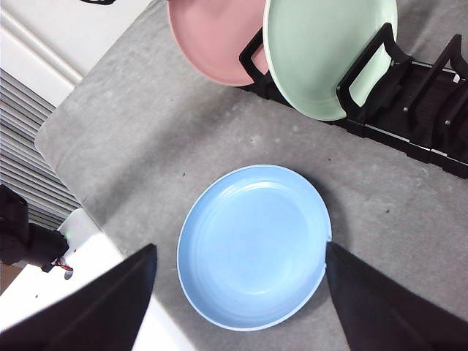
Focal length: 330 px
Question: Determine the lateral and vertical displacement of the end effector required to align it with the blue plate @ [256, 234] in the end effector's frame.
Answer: 2.0cm right; 14.4cm down

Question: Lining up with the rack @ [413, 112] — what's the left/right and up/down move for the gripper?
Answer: 17.6cm right; 0.9cm up

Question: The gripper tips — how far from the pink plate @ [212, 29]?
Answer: 44.3cm

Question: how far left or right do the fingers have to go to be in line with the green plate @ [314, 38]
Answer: 8.7cm right

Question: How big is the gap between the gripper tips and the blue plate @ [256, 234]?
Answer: 28.7cm

